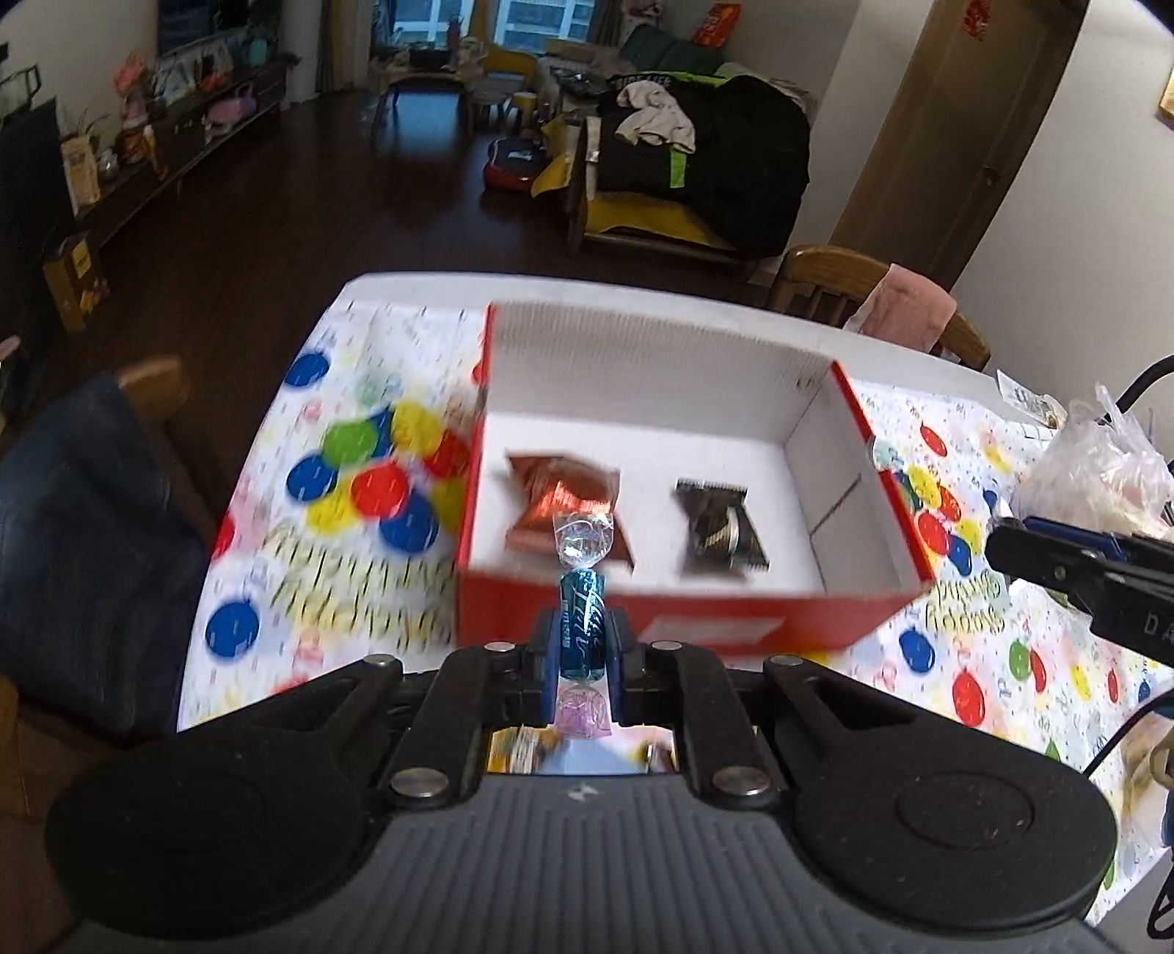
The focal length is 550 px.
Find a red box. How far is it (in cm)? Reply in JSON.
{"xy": [734, 624], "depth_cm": 28.8}
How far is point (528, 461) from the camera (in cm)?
37.6
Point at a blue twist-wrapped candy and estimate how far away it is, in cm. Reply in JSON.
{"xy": [582, 624], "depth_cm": 13.1}
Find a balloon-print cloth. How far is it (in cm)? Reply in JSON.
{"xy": [353, 470], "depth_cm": 38.1}
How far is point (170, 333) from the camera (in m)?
1.398
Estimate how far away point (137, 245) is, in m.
1.670
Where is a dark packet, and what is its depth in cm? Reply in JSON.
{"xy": [723, 525], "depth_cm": 37.4}
